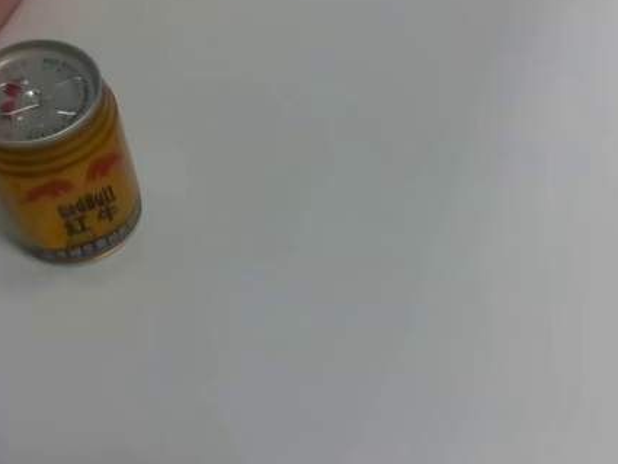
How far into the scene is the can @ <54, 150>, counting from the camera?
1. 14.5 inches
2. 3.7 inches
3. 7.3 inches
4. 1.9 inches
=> 1
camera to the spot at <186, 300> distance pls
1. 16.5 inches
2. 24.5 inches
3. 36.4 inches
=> 1
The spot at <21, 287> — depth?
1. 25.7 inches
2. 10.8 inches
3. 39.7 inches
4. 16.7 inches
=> 4
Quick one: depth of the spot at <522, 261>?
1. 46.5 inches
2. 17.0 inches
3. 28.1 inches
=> 2
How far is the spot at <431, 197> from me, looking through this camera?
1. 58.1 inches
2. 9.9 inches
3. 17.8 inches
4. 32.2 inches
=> 3
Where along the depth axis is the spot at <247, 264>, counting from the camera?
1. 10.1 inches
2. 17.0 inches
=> 2
